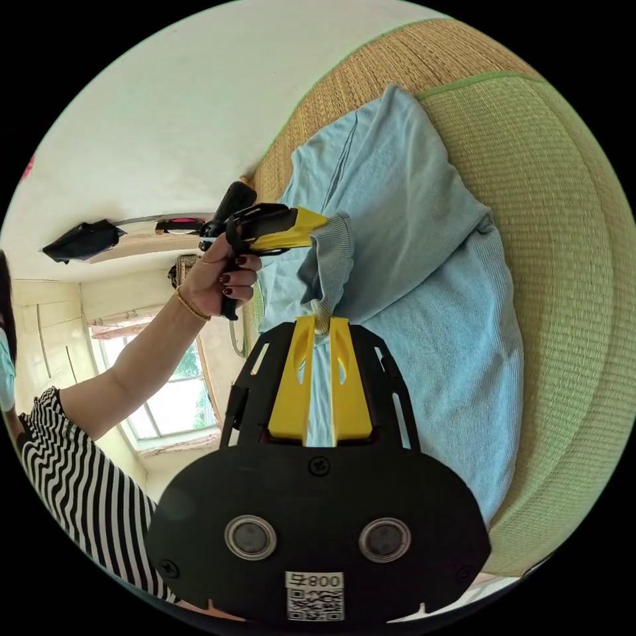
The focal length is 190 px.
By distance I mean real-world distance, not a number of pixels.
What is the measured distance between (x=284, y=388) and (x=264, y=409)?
13 mm

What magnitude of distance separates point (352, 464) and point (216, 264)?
213 mm

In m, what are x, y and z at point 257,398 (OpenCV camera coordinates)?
(-0.025, 0.030, 0.069)

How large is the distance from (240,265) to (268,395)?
0.538 feet

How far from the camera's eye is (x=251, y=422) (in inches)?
2.37

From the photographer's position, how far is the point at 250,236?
16.0cm

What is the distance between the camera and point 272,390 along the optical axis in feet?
0.237

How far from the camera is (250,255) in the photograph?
18.9 cm

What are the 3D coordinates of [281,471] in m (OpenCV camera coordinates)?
(-0.011, 0.042, 0.042)

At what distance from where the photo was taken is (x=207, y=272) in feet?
0.599

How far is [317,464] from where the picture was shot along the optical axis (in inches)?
1.84

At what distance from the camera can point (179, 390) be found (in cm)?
274.0

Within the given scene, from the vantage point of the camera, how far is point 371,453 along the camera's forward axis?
0.155 ft

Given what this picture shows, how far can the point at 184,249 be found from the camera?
179.8 cm

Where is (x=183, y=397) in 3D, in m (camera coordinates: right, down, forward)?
(-2.570, 1.405, 2.788)

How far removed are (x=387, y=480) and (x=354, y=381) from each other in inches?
1.67
